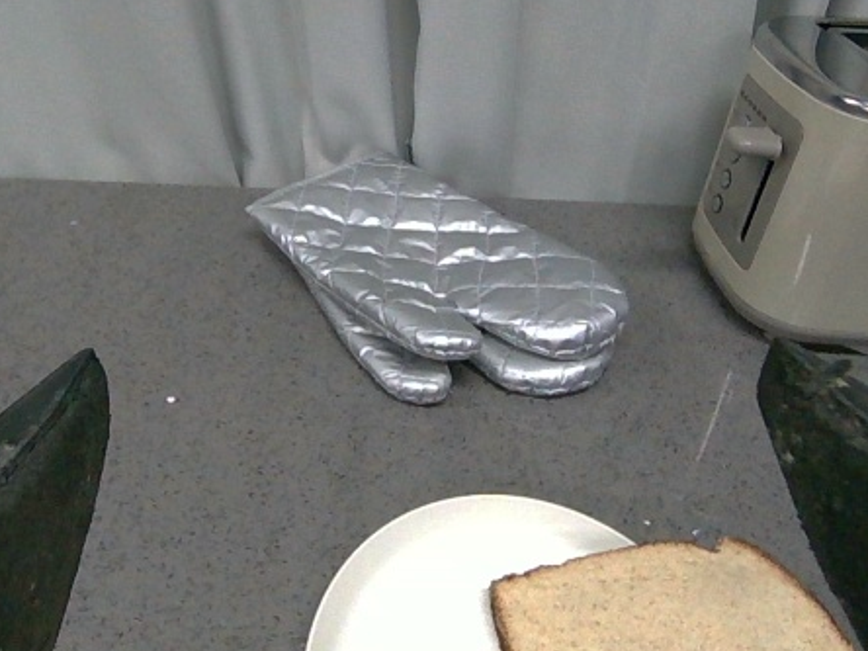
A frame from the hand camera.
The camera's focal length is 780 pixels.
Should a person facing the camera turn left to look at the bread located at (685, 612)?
yes
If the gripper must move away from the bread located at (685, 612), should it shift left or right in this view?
left
